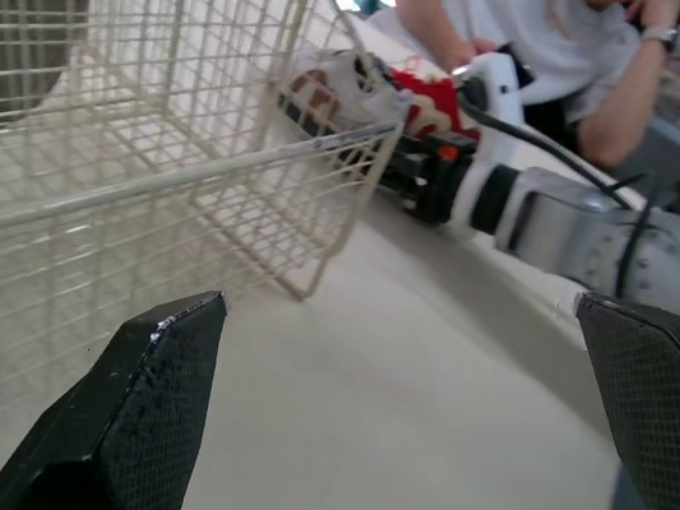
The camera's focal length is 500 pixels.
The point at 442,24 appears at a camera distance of 91.5 centimetres.
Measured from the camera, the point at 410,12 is 93.8 centimetres away.
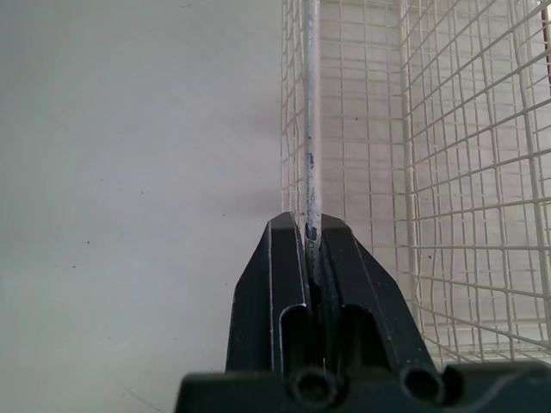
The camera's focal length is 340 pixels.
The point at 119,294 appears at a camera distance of 16.7 centimetres.
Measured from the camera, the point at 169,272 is 17.2 centimetres away.
